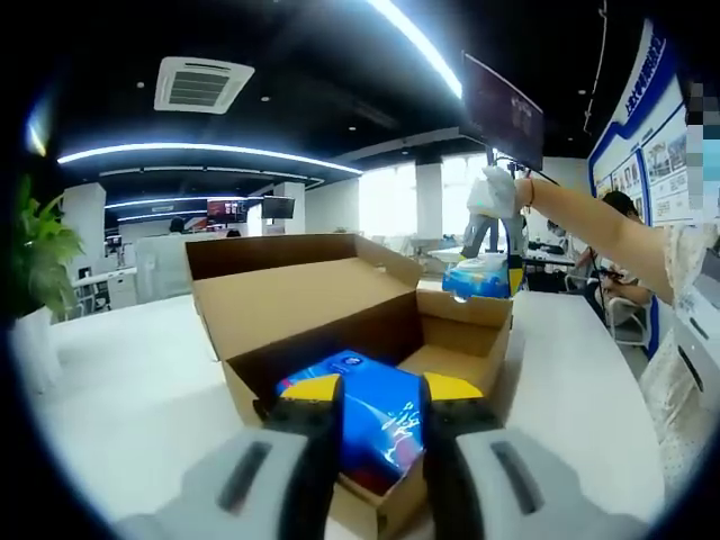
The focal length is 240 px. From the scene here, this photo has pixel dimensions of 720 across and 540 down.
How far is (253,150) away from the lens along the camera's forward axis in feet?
10.901

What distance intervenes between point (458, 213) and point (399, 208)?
1.279 meters

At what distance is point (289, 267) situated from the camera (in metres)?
0.333

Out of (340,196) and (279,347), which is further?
(340,196)

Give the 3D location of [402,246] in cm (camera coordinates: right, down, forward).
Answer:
(45.6, -48.8, 422.9)

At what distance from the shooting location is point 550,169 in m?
3.264

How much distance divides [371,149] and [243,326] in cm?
493.8

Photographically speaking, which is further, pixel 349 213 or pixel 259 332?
pixel 349 213

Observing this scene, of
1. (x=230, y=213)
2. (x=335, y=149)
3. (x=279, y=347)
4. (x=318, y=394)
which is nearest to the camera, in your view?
(x=318, y=394)

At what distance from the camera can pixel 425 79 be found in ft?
6.811

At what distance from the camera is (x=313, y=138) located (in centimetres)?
359.3

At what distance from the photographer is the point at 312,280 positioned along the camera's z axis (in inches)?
12.37

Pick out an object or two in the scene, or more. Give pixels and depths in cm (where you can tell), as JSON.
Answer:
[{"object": "green plant", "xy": [39, 248]}, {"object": "open brown shoe box", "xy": [338, 304], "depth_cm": 27.4}, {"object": "white table", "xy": [124, 383]}, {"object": "dark blue soft pack", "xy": [366, 399], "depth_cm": 15.9}]

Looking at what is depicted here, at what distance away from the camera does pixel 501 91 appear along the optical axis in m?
0.636

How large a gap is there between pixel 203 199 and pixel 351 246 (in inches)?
238.24

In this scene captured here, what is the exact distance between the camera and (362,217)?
5449 millimetres

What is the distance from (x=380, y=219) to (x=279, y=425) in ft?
17.390

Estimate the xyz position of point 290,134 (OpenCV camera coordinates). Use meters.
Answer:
(-1.417, -2.303, 3.246)
